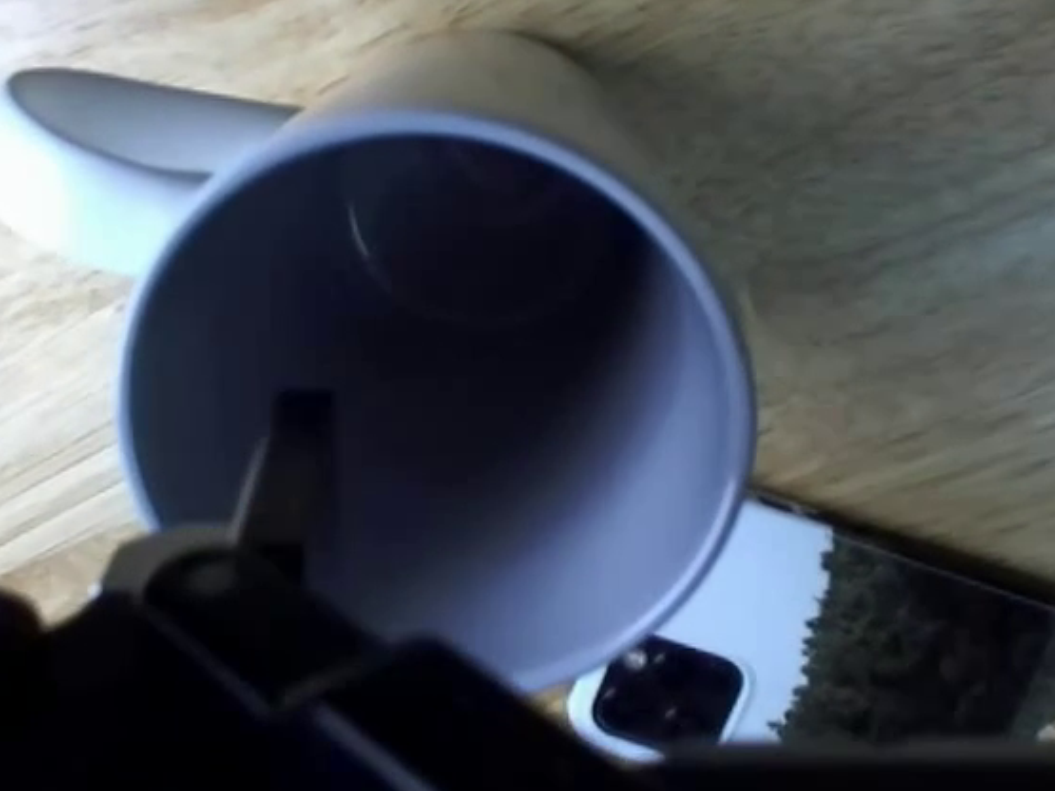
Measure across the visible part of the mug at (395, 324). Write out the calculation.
Real size ~ 7.9 cm
Edge pixels: (122, 463), (658, 192)
Size in pixels = sqrt((658 - 122)**2 + (463 - 192)**2) = 601 px
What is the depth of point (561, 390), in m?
0.273
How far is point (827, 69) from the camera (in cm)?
29.0
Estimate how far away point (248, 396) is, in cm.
22.8
